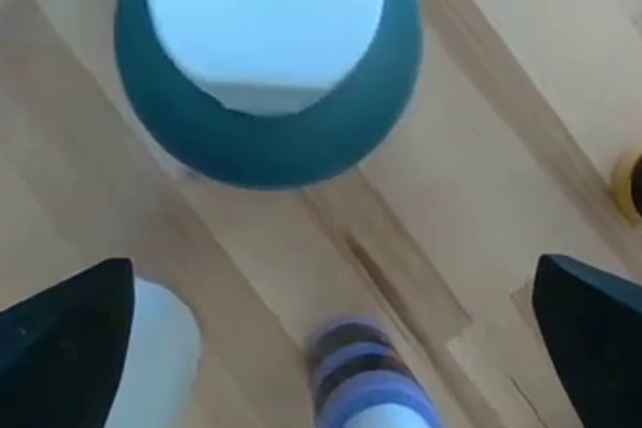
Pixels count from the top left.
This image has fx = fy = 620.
What's the lateral misalignment of the teal bottle seen at (267,27) relative to the jaws (m)? left: 0.013m
How far is the teal bottle seen at (267,27) displaced vertically from the end effector's aim, in the end effector frame (m)? up: 0.048m
What distance is the teal bottle seen at (267,27) from the camera at (m)? 0.069m
